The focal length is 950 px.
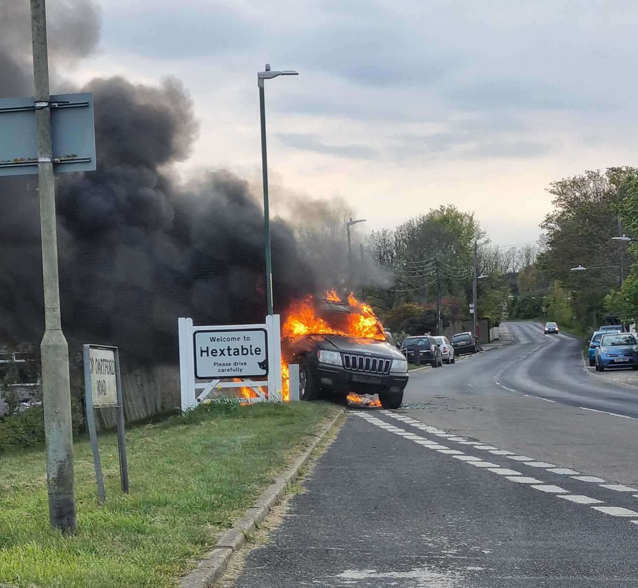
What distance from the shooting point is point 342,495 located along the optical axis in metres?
8.46

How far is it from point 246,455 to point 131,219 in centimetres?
1854

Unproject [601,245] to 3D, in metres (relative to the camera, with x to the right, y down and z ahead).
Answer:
(20.15, -3.49, 67.50)

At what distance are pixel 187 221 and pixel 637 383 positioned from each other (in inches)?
605

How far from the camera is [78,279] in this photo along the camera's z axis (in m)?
28.0

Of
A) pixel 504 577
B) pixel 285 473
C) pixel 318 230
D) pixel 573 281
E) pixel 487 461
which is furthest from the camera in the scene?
pixel 573 281

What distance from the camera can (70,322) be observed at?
93.4 ft

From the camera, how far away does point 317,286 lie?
84.0 ft

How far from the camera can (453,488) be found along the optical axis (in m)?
8.95

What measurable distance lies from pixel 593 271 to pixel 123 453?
62752 millimetres

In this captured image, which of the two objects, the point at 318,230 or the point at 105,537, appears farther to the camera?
the point at 318,230

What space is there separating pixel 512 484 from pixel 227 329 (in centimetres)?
1101

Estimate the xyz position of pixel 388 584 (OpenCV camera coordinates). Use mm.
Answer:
(378, 1587, 5176)

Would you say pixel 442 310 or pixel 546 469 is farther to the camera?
pixel 442 310

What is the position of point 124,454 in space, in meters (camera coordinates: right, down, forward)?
(-1.64, 1.35, 7.98)

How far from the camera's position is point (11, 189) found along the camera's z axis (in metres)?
26.9

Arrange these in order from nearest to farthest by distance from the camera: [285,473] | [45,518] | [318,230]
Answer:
[45,518], [285,473], [318,230]

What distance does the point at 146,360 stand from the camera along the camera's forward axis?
29.2 m

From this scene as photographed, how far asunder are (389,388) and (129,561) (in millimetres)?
15674

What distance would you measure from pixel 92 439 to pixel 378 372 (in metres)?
13.4

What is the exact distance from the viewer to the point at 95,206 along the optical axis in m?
27.8

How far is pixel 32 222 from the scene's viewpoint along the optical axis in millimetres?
27141

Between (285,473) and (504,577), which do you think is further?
(285,473)
